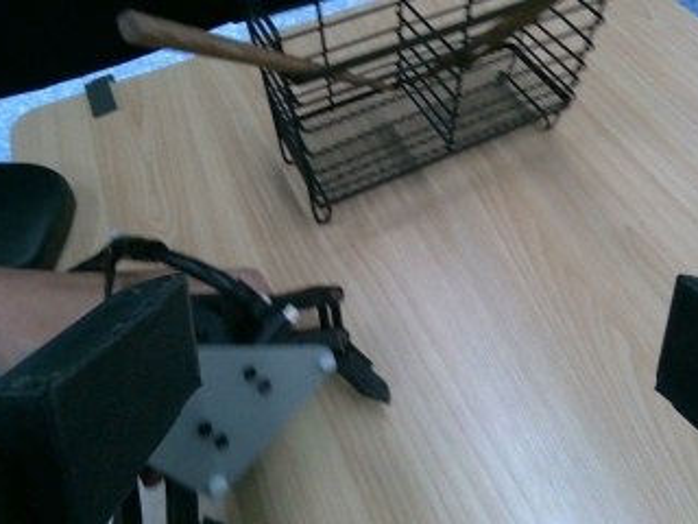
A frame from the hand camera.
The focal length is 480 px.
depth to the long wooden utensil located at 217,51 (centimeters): 18.0
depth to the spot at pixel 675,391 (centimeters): 8.1
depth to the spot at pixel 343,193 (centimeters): 34.5
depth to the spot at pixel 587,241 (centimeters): 30.8
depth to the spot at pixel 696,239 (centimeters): 30.0
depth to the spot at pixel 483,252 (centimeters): 31.2
